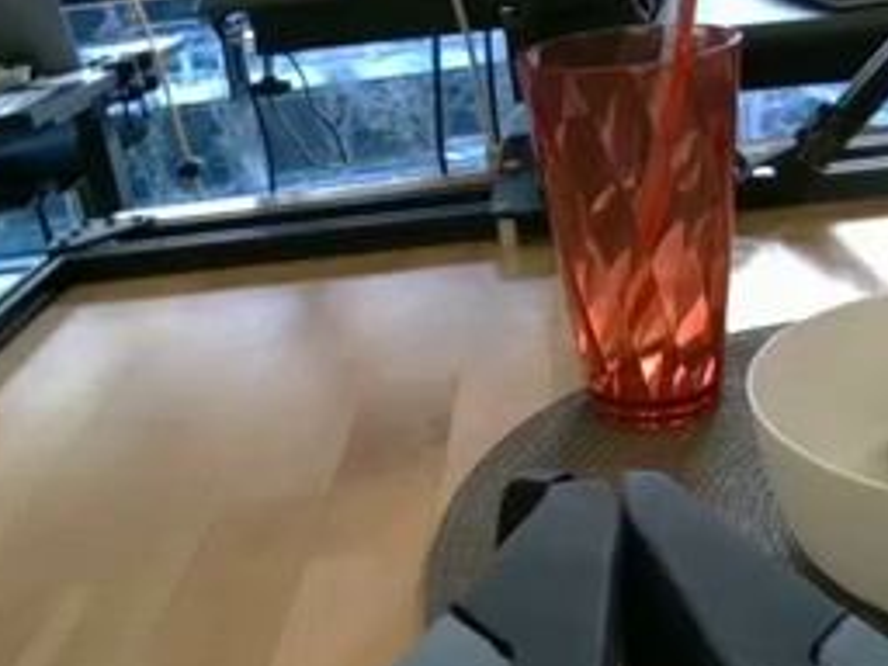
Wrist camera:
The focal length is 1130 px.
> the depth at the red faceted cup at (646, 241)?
Approx. 44.6 cm.
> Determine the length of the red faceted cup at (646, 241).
Approx. 16.9 cm.
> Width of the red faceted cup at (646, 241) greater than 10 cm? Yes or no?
No.
